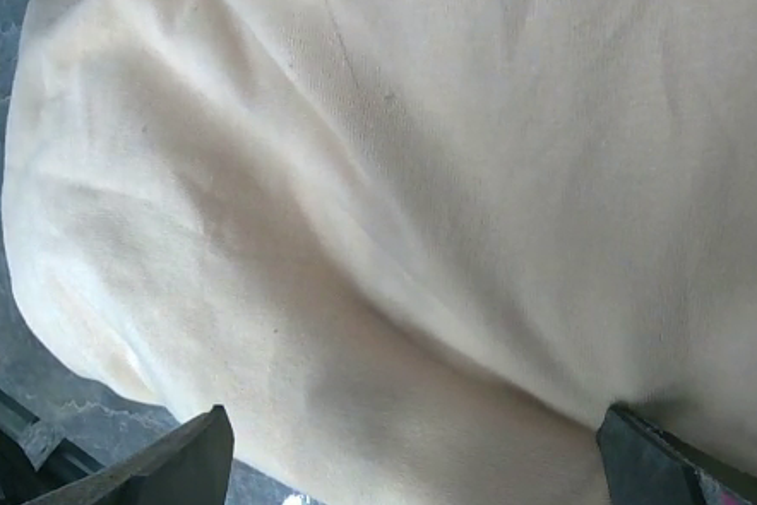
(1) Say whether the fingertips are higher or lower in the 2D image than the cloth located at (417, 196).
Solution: The fingertips are lower in the 2D image.
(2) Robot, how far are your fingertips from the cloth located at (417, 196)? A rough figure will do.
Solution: I estimate 51 millimeters.
